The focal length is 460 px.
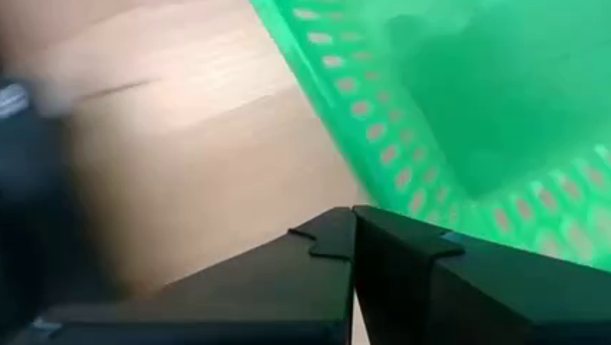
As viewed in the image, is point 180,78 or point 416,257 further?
point 180,78

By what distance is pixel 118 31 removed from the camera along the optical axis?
146 mm

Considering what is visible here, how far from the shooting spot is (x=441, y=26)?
12.5 cm

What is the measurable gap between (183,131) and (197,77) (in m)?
0.018

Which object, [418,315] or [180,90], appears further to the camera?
[180,90]

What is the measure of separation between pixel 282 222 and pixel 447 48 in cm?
7.1

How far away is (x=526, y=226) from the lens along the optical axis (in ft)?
0.426

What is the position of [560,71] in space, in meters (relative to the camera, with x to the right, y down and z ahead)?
(0.068, -0.027, 0.120)

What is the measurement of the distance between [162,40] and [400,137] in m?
0.081

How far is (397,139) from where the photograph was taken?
12.8 cm

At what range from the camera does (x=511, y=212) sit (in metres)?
0.131

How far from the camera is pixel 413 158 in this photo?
0.423ft

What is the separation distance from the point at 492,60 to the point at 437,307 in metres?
0.087

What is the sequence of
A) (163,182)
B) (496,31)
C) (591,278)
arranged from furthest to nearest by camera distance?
1. (163,182)
2. (496,31)
3. (591,278)

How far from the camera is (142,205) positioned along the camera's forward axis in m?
0.156

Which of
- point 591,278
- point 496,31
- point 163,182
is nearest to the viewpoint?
point 591,278

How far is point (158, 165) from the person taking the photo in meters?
0.152

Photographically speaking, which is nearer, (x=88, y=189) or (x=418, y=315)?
(x=418, y=315)

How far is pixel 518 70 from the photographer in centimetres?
12.3

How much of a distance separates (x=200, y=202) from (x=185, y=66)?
1.75 inches

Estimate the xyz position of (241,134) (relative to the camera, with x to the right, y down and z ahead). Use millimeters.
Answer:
(-20, -12, 144)

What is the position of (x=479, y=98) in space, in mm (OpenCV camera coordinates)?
(48, -21, 127)

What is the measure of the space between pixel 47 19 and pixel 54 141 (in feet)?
0.137
